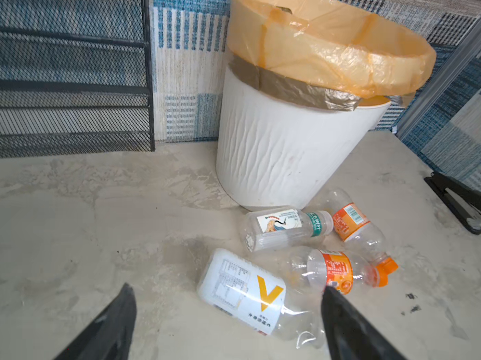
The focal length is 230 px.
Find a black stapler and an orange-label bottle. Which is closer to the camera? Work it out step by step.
Black stapler: at (472, 207), depth ~ 51.8 cm
Orange-label bottle: at (349, 219), depth ~ 40.0 cm
Compare the depths: 40.0 < 51.8
Closer to the camera: orange-label bottle
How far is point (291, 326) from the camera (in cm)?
28.1
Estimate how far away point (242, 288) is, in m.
0.281
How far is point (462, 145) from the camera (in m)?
0.631
